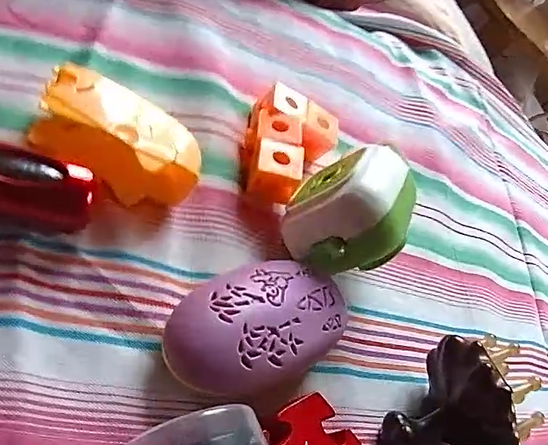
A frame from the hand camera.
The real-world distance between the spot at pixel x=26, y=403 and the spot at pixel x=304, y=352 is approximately 0.09 meters.
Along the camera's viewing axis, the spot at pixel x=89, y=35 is 0.21 meters out.
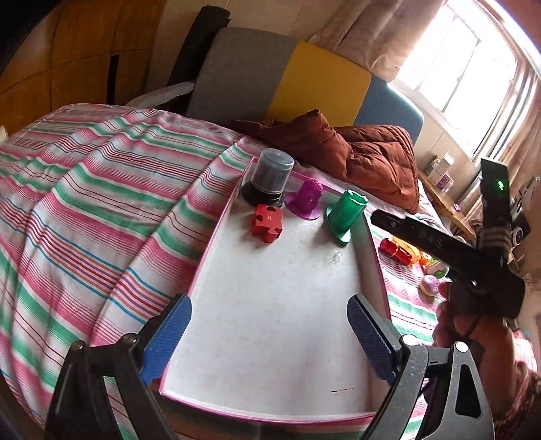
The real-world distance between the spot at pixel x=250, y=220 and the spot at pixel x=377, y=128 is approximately 0.65 meters.
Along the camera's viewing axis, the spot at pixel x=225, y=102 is 0.79 meters out.
